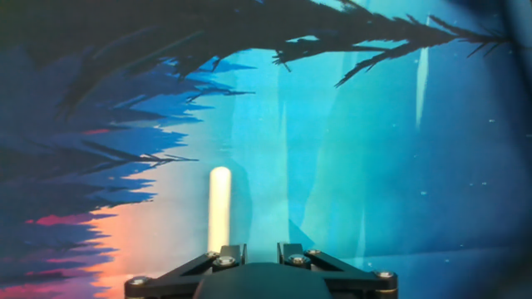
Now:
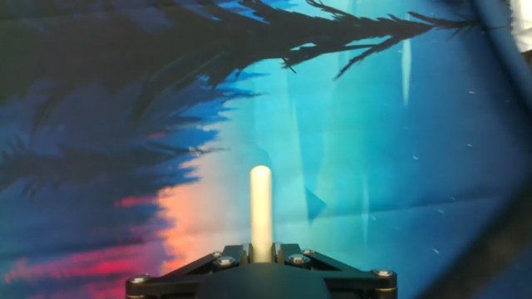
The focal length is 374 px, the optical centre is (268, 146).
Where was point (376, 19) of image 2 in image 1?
[391, 18]
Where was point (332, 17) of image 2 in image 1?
[342, 7]
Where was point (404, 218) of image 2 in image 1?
[404, 266]
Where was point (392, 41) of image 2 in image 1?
[409, 48]
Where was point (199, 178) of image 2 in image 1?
[149, 197]
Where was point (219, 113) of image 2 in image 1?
[186, 111]
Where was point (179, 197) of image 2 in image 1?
[121, 220]
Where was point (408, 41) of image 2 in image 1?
[426, 51]
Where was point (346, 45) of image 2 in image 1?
[354, 45]
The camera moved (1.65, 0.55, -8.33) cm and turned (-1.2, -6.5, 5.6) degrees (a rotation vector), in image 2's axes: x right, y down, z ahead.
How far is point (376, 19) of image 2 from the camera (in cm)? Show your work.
In image 1: (391, 18)
Lens distortion: small
Without the rotation = (391, 18) rotated by (1.2, 6.5, -5.6) degrees = (427, -11)
Shift in x = 427 − 376 = 51 px
Pixels from centre = 427 − 268 = 159 px
Depth = (focal length × move right − pixels from centre × move ahead) ÷ shift = (374 × 1.65 − 159 × (-8.33)) ÷ 51 = (617.1 − (-1324.47)) ÷ 51 = 1941.57 ÷ 51 = 38.1 cm
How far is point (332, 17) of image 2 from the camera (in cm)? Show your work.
In image 1: (342, 7)
Lens distortion: small
Without the rotation = (342, 7) rotated by (1.2, 6.5, -5.6) degrees = (373, -15)
Shift in x = 373 − 332 = 41 px
Pixels from centre = 373 − 268 = 105 px
Depth = (focal length × move right − pixels from centre × move ahead) ÷ shift = (374 × 1.65 − 105 × (-8.33)) ÷ 41 = (617.1 − (-874.65)) ÷ 41 = 1491.75 ÷ 41 = 36.4 cm
